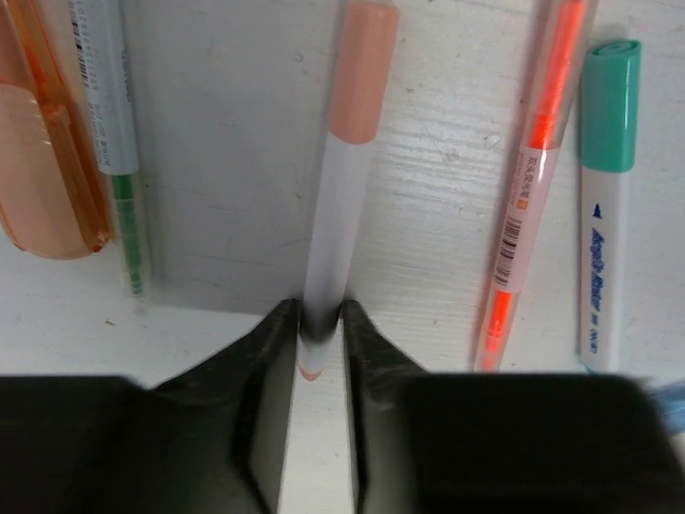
Operator: I need to know which is nearer the camera, pixel [306, 212] or pixel [428, 58].
Robot: Pixel [428, 58]
Operator: Tell me how far into the scene pixel [437, 150] sits, measured from the camera. (in centimetres) Roughly is fine.
Robot: 12 centimetres
Operator: What distance separates pixel [156, 134] from the camera? (in centimetres) Roughly is fine.
Robot: 11 centimetres
Operator: nearer the camera? pixel [17, 231] or pixel [322, 321]
Robot: Pixel [17, 231]
